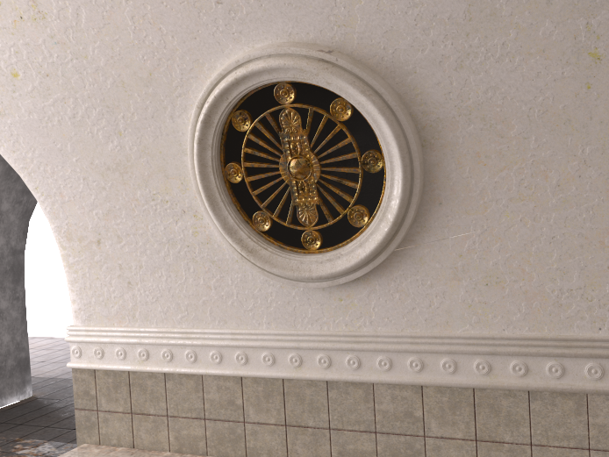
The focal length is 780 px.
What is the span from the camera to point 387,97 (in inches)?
139

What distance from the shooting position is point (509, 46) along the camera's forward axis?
3325 mm

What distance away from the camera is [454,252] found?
3.74m

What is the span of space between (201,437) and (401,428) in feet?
3.85

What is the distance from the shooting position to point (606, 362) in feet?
11.6

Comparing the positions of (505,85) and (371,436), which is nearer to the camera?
(505,85)

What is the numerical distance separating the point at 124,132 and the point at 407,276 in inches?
66.7

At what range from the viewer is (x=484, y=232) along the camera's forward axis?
3667 millimetres

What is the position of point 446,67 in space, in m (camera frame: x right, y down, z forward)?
(0.62, -0.71, 3.45)

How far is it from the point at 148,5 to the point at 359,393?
2191 mm

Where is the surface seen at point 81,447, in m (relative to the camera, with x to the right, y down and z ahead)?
(-1.35, 1.32, 4.61)

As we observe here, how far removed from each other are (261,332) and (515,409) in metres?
1.34

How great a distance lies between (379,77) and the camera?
11.7 feet

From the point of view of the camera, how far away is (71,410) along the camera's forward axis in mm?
7462

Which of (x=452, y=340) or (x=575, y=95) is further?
(x=452, y=340)

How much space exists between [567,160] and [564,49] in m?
0.48

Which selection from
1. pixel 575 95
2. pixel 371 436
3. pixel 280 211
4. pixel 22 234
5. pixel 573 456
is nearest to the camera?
pixel 575 95

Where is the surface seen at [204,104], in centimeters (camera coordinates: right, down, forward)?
(-50, -62, 387)

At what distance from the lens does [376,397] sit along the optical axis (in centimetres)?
397

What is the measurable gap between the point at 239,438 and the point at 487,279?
5.35 ft

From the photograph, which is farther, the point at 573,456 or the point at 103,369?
the point at 103,369

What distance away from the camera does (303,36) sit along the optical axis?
3.57m

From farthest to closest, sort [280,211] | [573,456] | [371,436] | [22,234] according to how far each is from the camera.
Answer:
[22,234] > [280,211] > [371,436] > [573,456]
